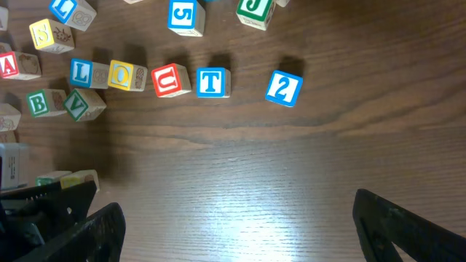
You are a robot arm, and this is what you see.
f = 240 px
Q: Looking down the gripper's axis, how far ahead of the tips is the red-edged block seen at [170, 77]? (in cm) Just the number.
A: 18.1
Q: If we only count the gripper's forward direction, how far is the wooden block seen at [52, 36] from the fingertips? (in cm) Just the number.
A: 22.6
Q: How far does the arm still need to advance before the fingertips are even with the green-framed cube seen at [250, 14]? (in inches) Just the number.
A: 7.2
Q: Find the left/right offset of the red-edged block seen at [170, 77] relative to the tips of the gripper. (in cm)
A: 6.5 left
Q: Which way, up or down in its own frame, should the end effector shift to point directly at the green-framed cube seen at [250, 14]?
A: up
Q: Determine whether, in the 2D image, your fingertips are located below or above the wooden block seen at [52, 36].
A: below
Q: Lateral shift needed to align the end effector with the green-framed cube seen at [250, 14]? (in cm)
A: 1.8 right
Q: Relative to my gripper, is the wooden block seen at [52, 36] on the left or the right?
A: left
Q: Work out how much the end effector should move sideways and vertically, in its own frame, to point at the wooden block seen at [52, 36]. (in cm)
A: 21.4 left; 5.7 up
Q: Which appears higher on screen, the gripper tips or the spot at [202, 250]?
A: the gripper tips
